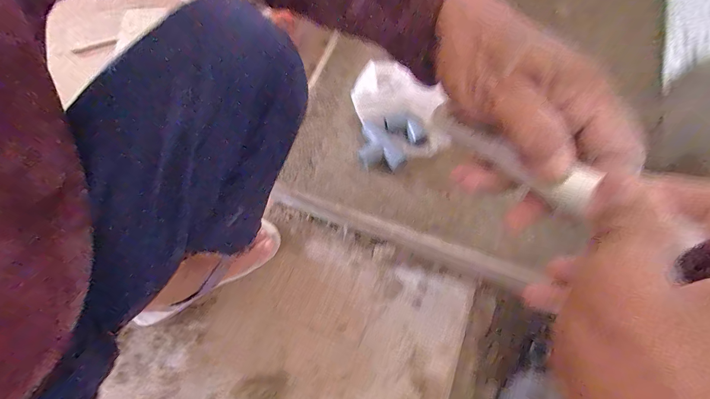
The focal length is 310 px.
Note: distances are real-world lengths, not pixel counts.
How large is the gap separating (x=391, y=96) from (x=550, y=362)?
18.61 inches

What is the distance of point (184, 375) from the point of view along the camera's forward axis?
47.0cm

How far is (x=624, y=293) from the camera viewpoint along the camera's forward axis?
417 millimetres

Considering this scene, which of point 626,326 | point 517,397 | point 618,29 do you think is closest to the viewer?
point 626,326

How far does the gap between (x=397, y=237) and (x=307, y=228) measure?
16.1 centimetres

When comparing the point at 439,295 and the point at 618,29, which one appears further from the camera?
the point at 618,29

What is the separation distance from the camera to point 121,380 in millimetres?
467

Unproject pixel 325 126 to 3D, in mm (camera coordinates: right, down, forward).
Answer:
(-48, -118, 494)

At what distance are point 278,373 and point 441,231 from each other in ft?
1.082

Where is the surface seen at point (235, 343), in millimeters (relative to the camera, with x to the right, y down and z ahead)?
(-189, 227, 483)

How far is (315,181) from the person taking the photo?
47.6 cm

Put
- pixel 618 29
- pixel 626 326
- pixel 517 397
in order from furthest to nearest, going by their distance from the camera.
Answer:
1. pixel 618 29
2. pixel 517 397
3. pixel 626 326

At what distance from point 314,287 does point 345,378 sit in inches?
5.68

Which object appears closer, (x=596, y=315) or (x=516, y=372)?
(x=596, y=315)

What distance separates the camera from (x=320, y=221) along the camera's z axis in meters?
0.534

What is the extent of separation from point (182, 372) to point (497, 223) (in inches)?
20.63

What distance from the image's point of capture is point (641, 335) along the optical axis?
423mm

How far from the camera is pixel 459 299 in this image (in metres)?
0.489

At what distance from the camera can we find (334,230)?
1.736 feet

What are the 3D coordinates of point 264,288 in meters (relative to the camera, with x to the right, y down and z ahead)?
(-0.149, 0.147, 0.507)

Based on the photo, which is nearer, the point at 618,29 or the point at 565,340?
the point at 565,340

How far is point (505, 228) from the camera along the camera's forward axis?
43.7 centimetres

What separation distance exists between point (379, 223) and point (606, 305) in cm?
33.9
